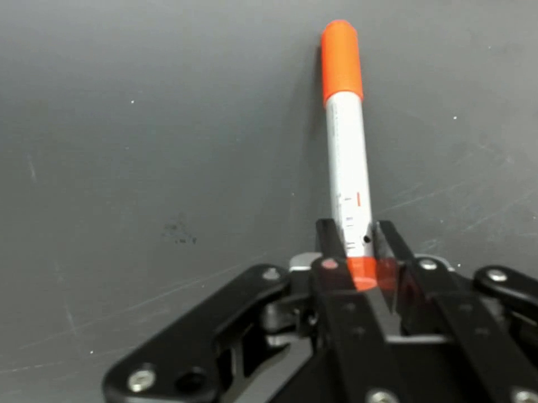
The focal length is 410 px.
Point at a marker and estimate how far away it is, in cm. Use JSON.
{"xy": [339, 41], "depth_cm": 20.8}
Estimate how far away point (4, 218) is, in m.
0.227
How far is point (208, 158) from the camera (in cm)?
23.1
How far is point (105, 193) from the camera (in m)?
0.230
